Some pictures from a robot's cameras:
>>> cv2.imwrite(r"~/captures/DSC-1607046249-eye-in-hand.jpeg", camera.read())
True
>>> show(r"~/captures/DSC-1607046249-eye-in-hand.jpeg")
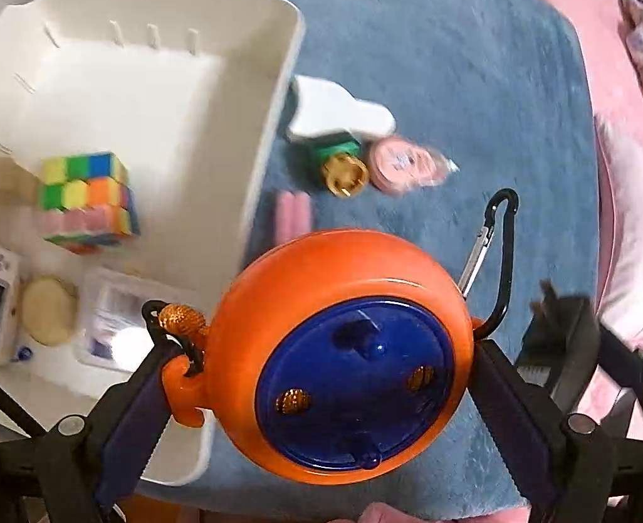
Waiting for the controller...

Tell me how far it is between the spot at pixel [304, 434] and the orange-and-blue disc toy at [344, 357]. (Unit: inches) 1.0in.
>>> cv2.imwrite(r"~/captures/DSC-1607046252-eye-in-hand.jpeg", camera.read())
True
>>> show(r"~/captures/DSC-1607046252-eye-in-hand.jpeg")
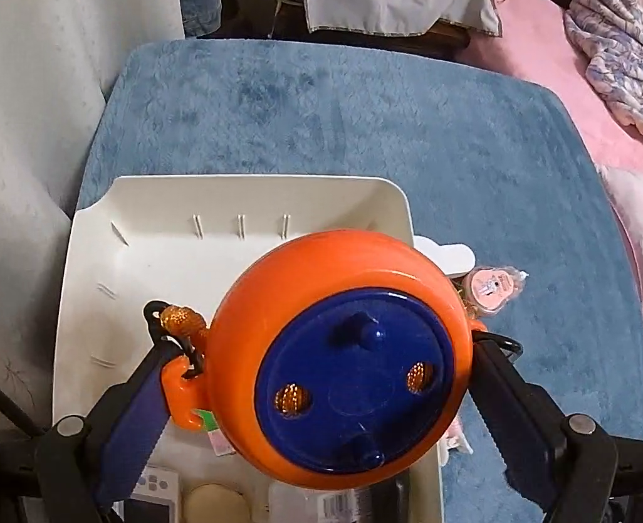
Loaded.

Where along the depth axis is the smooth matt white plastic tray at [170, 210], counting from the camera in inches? 11.4in.
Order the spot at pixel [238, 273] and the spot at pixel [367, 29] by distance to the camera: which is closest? The spot at pixel [238, 273].
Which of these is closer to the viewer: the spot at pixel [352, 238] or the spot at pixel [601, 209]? The spot at pixel [352, 238].
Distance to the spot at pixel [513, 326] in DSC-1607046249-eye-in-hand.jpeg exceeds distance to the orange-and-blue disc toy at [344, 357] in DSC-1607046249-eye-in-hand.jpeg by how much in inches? 9.1in.
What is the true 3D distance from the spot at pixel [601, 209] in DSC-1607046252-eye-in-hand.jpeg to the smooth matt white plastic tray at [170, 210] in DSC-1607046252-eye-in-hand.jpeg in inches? 20.9in.
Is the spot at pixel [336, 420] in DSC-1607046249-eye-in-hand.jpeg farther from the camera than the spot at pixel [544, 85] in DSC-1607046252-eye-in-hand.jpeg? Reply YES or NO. NO.
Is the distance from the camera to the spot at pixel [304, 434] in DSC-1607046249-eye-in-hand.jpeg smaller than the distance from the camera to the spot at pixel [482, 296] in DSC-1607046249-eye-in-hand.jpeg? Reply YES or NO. YES.
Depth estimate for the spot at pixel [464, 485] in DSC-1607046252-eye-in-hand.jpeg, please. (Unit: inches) 11.0in.
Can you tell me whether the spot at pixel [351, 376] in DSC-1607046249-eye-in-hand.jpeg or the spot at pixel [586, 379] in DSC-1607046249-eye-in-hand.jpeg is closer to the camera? The spot at pixel [351, 376] in DSC-1607046249-eye-in-hand.jpeg.
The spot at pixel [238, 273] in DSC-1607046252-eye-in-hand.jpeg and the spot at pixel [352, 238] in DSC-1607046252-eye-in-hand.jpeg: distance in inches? 9.6in.
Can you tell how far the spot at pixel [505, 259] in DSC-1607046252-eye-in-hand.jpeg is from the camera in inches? 14.6in.
